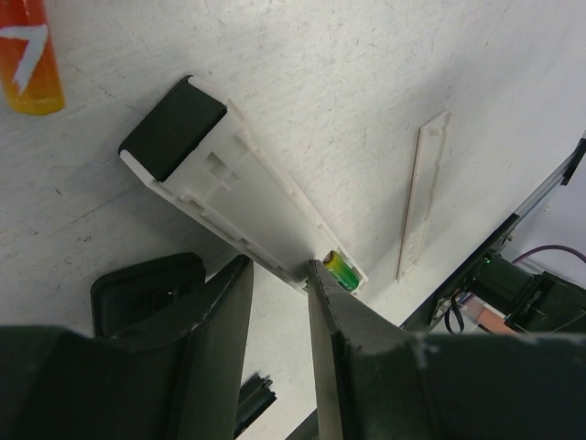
The scene depth at the surface at <132, 137> is 10 centimetres.
From the lens, the surface at <59, 69> is about 8 centimetres away.
From where the picture was taken, the surface at <524, 58> is about 25 centimetres away.
When the surface at <30, 232> and the surface at <516, 174> are compared by distance to the camera, the closer is the surface at <30, 232>.
In this image, the depth of the surface at <181, 361> is roughly 6 centimetres.
The camera sees the surface at <171, 399> at a depth of 6 centimetres.
